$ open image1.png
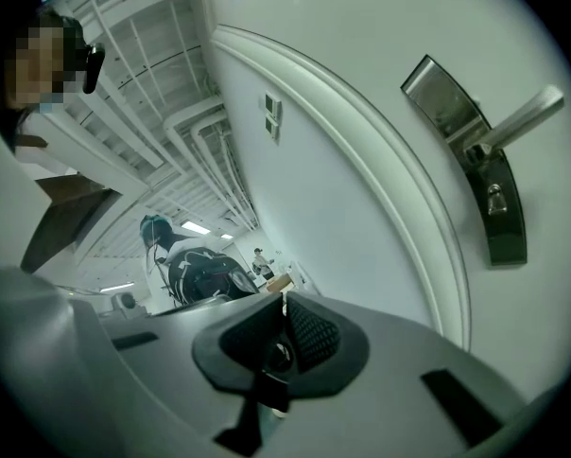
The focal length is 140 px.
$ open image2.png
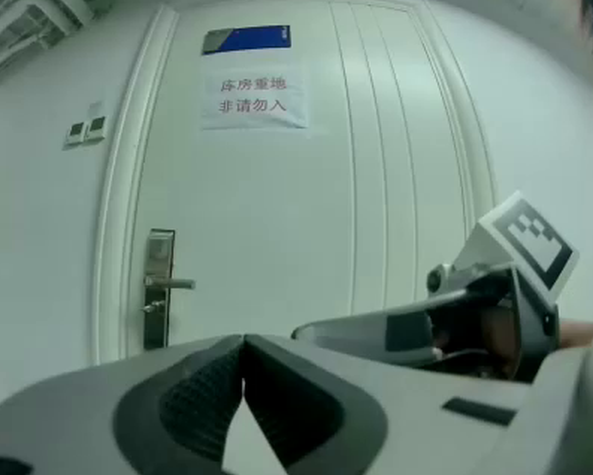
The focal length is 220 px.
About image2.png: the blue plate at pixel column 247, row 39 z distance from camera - 57.9 centimetres
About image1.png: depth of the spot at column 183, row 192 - 193.1 centimetres
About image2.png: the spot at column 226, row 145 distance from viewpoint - 54.0 centimetres
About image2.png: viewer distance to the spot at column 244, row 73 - 56.4 centimetres
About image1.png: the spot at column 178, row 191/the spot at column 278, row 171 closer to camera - the spot at column 278, row 171
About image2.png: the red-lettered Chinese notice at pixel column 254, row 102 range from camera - 55.5 centimetres
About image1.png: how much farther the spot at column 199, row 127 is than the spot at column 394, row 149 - 85.9 centimetres
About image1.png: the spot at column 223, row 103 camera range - 92.3 centimetres
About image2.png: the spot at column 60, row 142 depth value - 51.5 centimetres
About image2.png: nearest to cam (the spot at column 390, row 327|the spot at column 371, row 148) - the spot at column 390, row 327
